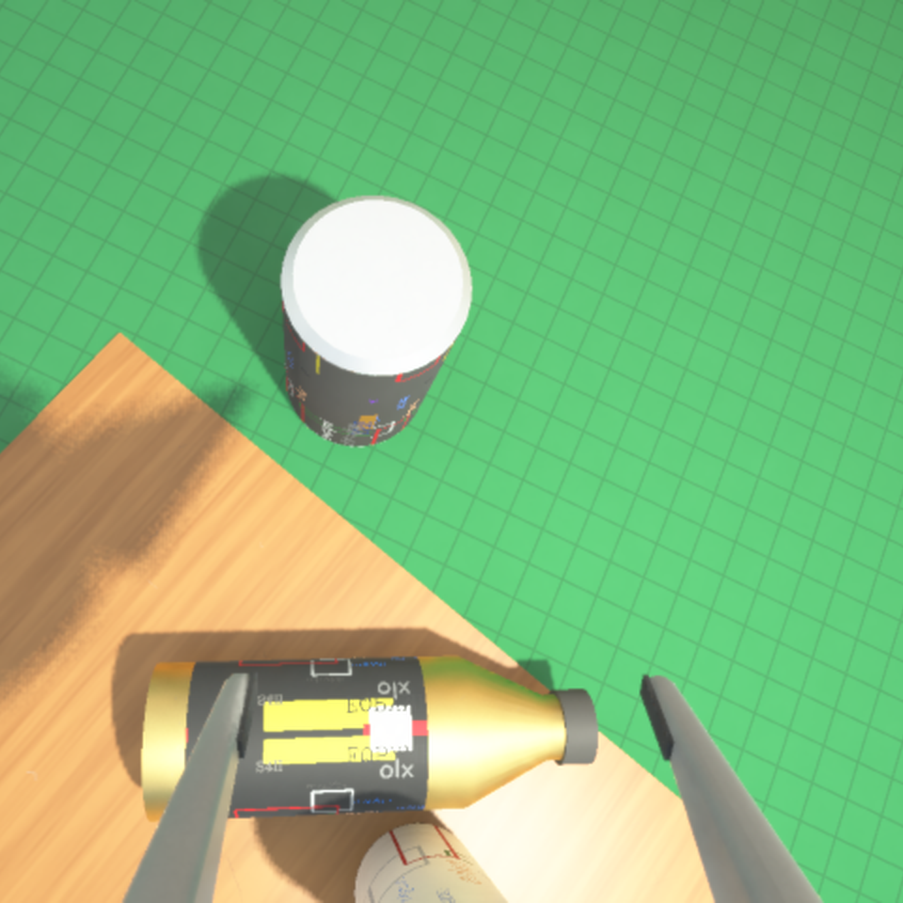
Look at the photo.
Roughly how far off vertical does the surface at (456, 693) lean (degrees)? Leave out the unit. 56
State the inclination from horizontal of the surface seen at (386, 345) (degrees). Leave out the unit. 0
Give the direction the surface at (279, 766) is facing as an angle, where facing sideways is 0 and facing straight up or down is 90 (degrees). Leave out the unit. 75
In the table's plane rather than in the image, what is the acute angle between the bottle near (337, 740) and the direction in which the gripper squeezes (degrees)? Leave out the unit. 1
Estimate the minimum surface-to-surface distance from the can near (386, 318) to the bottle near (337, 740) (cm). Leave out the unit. 9.5
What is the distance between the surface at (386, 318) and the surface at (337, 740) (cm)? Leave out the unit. 15.5
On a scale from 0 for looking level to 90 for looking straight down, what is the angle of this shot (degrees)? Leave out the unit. 74
